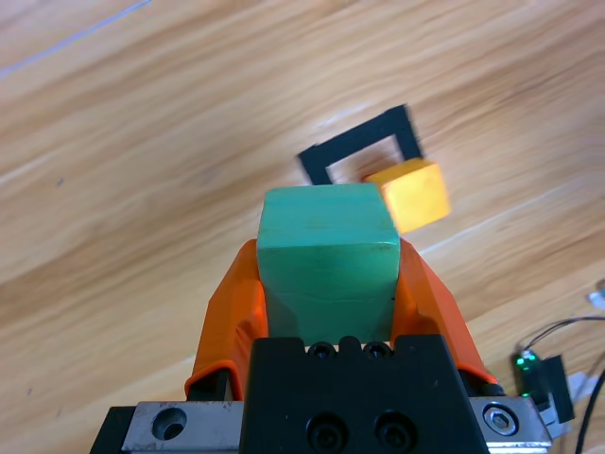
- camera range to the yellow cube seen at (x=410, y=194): 0.25 m.
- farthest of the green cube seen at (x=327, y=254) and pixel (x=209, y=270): Pixel (x=209, y=270).
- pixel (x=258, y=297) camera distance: 0.12 m.
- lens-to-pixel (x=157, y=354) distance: 0.35 m.
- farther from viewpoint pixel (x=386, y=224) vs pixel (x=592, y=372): Pixel (x=592, y=372).
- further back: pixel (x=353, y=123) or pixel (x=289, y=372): Pixel (x=353, y=123).
